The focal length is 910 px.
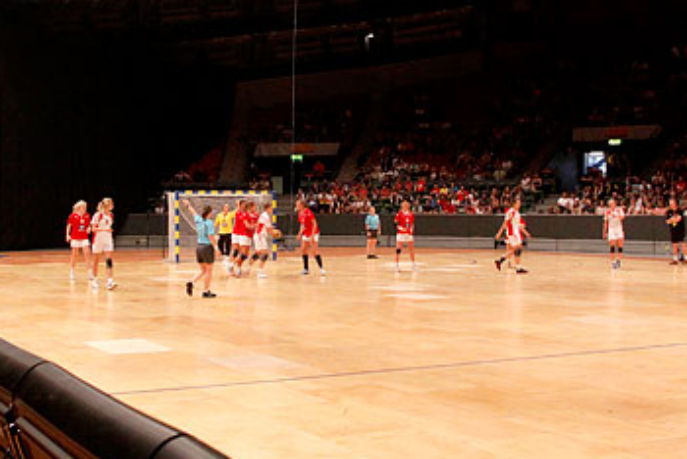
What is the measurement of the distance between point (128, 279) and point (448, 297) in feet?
27.0

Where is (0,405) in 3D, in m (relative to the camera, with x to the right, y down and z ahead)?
(-1.17, 0.60, 3.11)

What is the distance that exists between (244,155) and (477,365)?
122ft

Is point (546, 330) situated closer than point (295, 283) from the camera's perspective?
Yes

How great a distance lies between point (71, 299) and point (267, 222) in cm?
810

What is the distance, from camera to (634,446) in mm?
6197

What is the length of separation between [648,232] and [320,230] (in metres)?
13.4

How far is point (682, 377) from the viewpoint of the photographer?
8.76 metres

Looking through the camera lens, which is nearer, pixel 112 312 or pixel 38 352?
pixel 38 352

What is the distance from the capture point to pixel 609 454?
598 centimetres

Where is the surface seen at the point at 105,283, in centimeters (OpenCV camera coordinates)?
(-516, 116, 1958)

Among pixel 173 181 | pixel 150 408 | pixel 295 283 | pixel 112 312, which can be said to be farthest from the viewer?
pixel 173 181

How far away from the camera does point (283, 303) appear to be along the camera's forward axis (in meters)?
15.7

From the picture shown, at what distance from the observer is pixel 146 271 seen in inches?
957

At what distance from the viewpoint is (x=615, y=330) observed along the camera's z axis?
1221cm

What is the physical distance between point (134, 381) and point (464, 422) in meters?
3.07

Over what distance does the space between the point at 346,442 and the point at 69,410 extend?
3815 mm

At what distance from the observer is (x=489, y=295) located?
17323 millimetres

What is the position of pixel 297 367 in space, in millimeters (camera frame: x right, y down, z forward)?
(-466, 1381, 9144)

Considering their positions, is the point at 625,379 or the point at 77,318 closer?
the point at 625,379

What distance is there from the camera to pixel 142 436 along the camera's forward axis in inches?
85.9

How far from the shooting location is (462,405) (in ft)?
24.4

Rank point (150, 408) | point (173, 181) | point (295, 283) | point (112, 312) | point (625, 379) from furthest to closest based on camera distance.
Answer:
point (173, 181), point (295, 283), point (112, 312), point (625, 379), point (150, 408)
